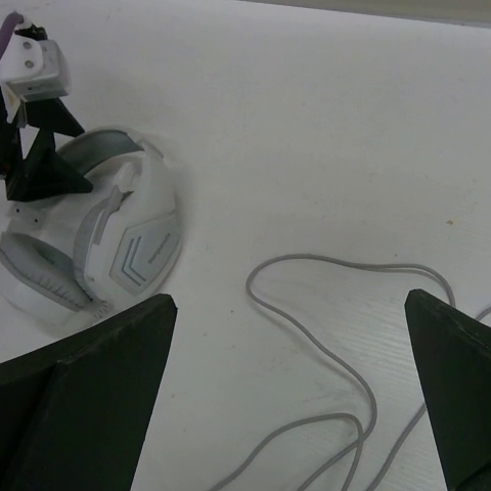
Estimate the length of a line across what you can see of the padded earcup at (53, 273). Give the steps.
True span: about 9.3 cm
Edges: (0, 241), (85, 293)
Span in the image = sqrt((85 - 0)^2 + (293 - 241)^2) = 100 px
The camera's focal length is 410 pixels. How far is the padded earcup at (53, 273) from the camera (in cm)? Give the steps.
Depth = focal length * true span / span in the image = 410 * 9.3 / 100 = 38.1 cm
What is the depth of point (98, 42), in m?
0.59
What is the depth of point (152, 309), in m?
0.13
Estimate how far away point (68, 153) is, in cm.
45.6
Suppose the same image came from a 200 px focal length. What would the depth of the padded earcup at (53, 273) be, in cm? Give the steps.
Depth = focal length * true span / span in the image = 200 * 9.3 / 100 = 18.6 cm
